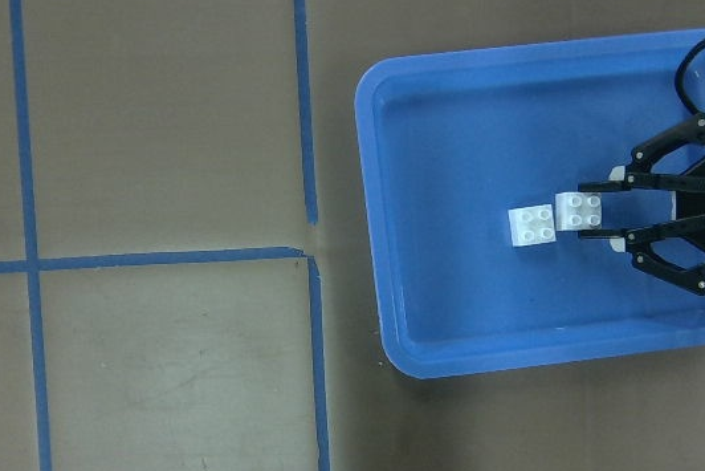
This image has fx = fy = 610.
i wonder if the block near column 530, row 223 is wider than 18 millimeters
yes

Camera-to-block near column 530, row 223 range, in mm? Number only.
521

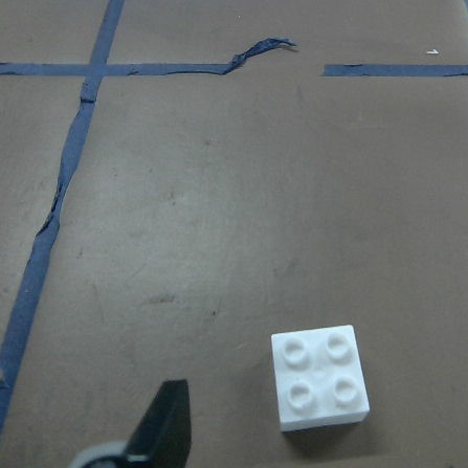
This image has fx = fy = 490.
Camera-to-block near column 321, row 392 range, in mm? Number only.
171

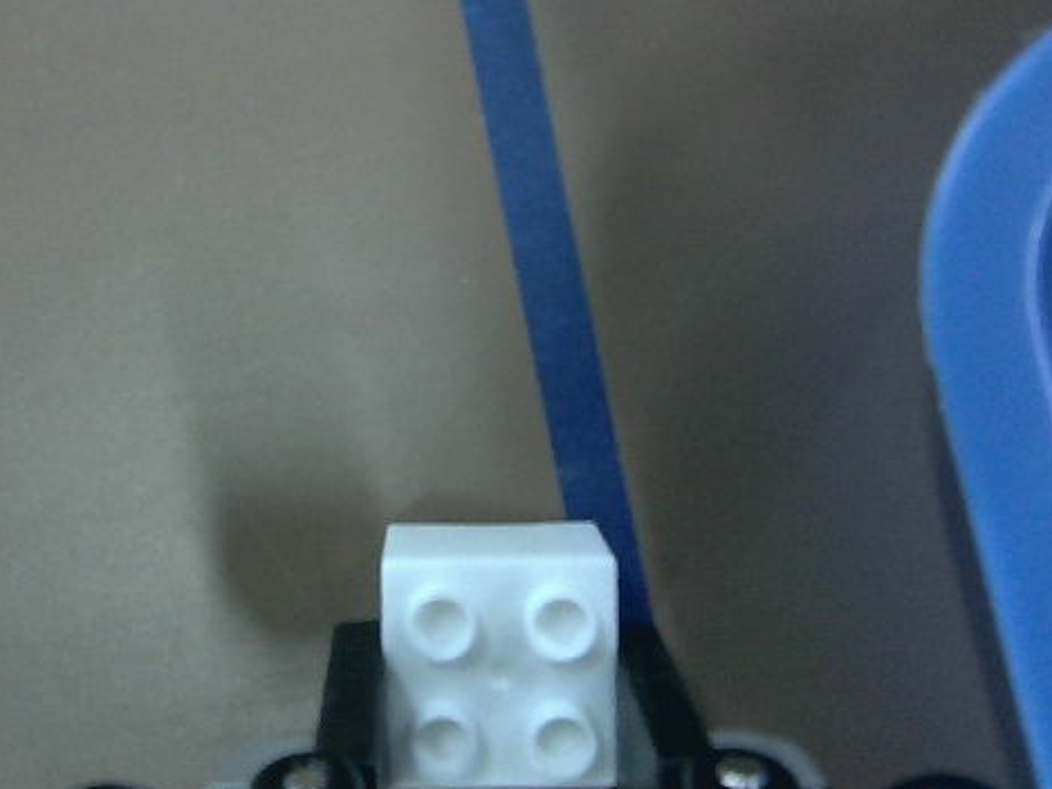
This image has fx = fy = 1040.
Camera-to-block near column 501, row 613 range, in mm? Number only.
144

